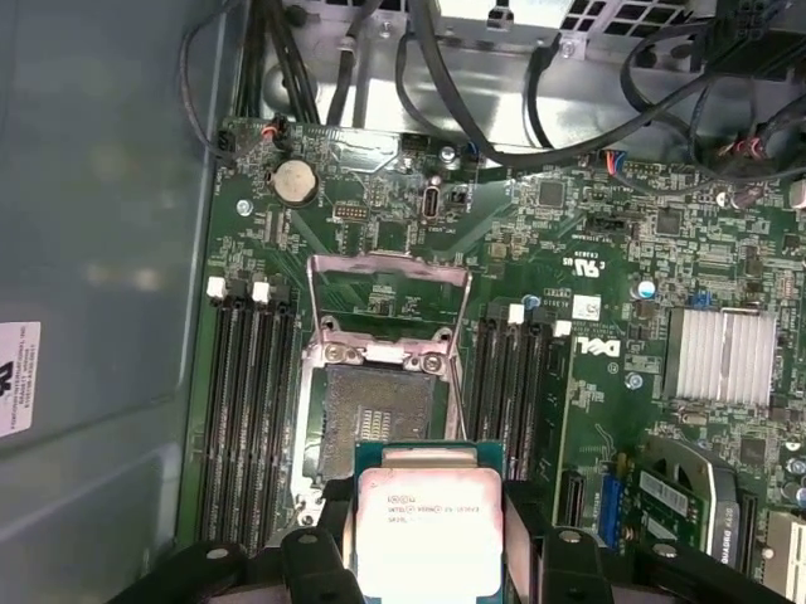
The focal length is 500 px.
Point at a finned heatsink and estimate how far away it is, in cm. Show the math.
Pixel: (720, 357)
Endpoints: (667, 351), (773, 361)
Size in pixels = √((773 - 667)² + (361 - 351)²) = 106 px
Real size ≈ 4.7 cm
Depth = focal length · real size / size in pixels = 500 · 4.7 / 106 = 22.2 cm
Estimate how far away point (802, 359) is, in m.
0.239
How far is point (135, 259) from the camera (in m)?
0.183
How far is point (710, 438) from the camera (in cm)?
23.9
